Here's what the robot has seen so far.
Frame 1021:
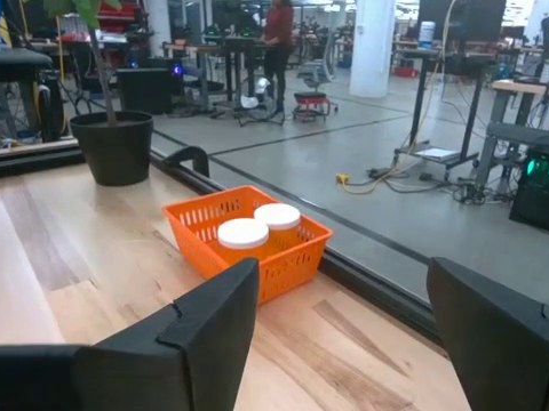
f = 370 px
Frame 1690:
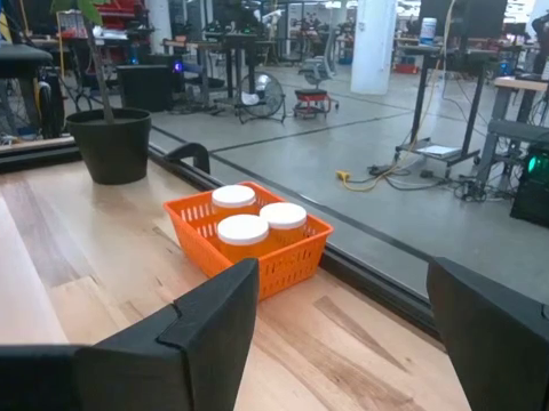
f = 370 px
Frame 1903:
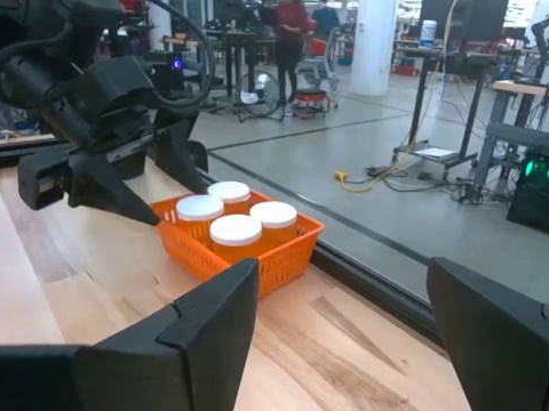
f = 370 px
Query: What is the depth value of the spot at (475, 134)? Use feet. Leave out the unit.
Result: 10.5
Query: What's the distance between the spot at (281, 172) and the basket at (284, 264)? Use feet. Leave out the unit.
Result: 8.9
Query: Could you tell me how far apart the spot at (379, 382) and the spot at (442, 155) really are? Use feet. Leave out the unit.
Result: 10.2
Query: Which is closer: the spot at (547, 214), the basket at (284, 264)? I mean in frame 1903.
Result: basket at (284, 264)
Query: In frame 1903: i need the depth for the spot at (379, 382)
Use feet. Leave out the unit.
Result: 0.9
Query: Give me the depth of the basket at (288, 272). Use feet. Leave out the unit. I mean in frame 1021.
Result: 1.1
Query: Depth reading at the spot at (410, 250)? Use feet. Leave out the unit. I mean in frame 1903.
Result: 6.5
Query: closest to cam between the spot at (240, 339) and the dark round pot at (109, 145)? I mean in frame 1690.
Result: spot at (240, 339)
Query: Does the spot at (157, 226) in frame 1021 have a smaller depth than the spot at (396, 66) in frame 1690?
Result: Yep.
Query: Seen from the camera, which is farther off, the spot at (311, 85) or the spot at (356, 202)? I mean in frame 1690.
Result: spot at (311, 85)
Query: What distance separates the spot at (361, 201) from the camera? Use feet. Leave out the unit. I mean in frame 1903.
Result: 8.4
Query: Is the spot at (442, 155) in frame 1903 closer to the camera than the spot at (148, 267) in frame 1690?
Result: Nope.
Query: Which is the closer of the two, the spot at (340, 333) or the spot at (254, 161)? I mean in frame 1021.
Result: spot at (340, 333)
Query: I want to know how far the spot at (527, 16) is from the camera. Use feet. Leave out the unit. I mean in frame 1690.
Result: 9.8
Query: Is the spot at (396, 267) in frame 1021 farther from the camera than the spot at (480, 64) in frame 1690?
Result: Nope.
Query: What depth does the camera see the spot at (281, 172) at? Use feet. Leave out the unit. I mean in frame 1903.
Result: 10.0
